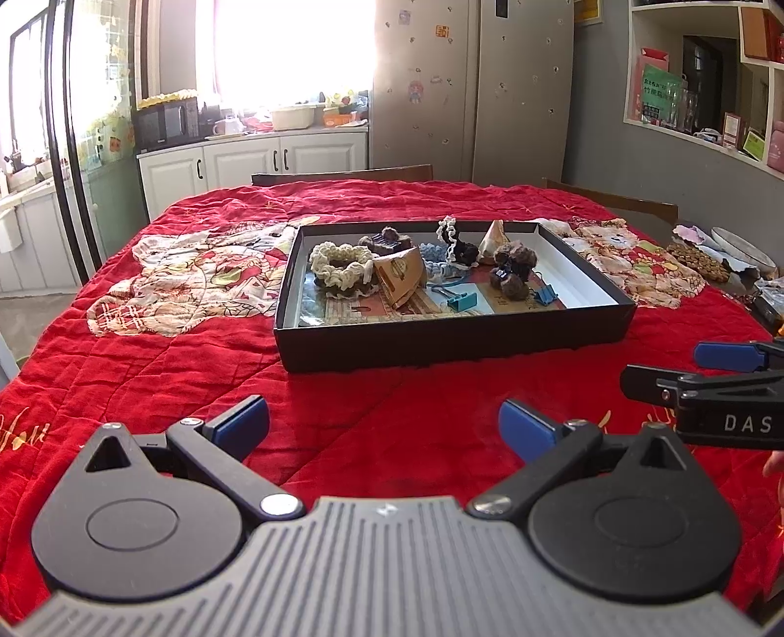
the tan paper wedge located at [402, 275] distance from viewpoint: 33.2 centimetres.
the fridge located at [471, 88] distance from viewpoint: 132.9 centimetres.
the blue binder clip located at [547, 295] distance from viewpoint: 35.5 centimetres.
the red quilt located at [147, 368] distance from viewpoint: 26.9 centimetres.
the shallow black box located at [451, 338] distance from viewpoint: 27.3 centimetres.
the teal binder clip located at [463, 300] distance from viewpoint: 33.8 centimetres.
